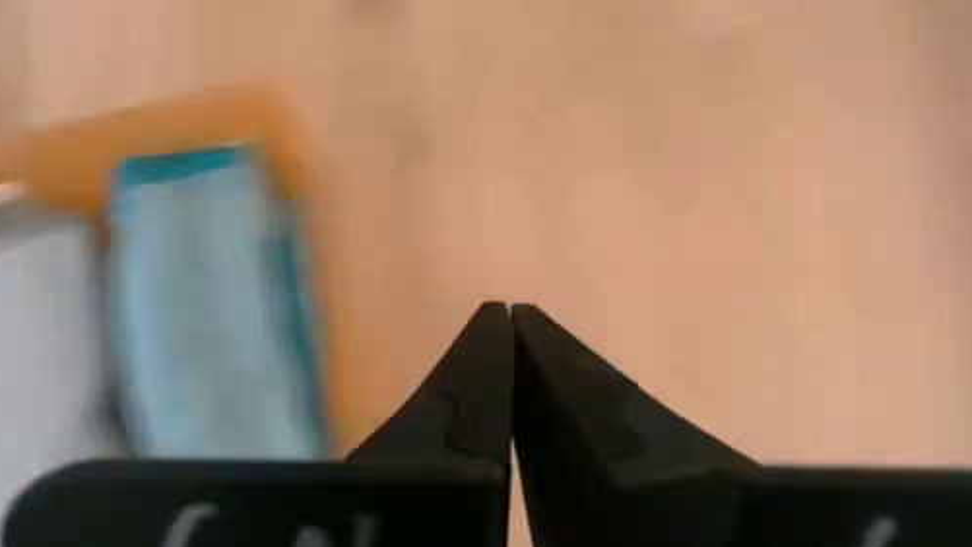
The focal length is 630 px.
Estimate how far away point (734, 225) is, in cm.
27.7
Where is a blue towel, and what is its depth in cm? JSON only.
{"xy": [222, 400], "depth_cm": 24.1}
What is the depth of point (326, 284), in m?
0.282
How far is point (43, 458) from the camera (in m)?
0.219
